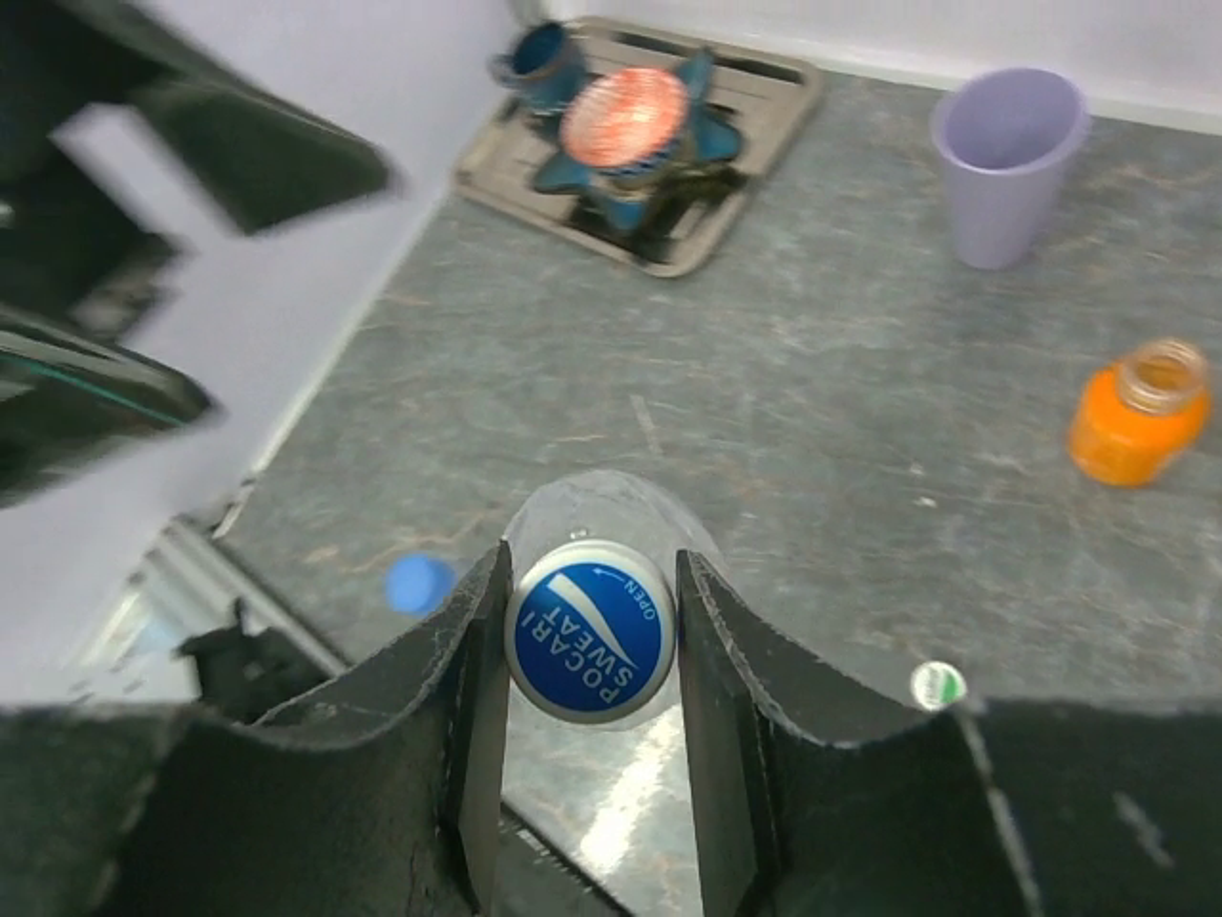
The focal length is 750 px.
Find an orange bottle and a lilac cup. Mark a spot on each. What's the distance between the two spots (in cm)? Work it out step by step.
Orange bottle: at (1142, 409), depth ≈ 41.8 cm
Lilac cup: at (1012, 132), depth ≈ 52.1 cm
Gap across the image ≈ 20.3 cm
Depth gap = 52.1 − 41.8 = 10.3 cm
Total distance = √(gap across the image² + depth gap²) = √(20.3² + 10.3²) = 22.8 cm
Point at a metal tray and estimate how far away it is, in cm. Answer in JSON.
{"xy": [766, 94], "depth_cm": 72.1}
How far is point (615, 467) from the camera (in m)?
0.64
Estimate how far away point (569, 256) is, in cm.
74.3
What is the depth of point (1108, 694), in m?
0.46
